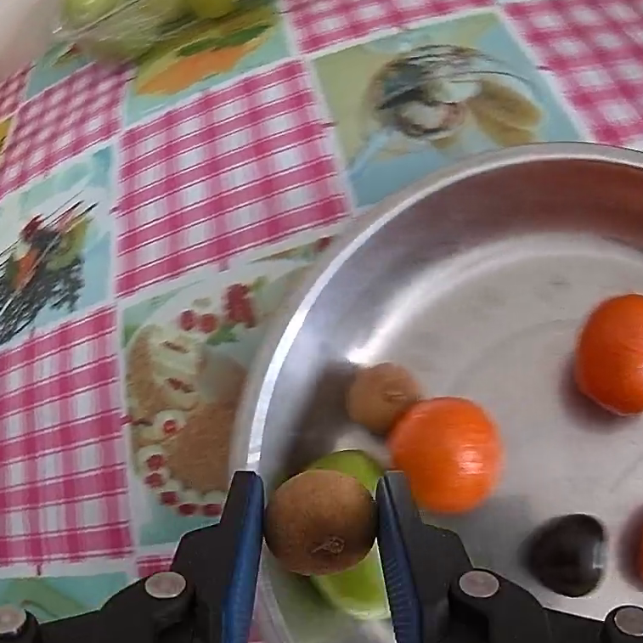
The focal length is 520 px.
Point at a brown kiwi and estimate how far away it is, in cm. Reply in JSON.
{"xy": [384, 392], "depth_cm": 17.0}
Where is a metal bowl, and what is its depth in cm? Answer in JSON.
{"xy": [474, 278], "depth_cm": 19.4}
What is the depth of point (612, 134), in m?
0.198
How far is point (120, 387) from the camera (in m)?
0.229
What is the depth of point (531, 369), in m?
0.178
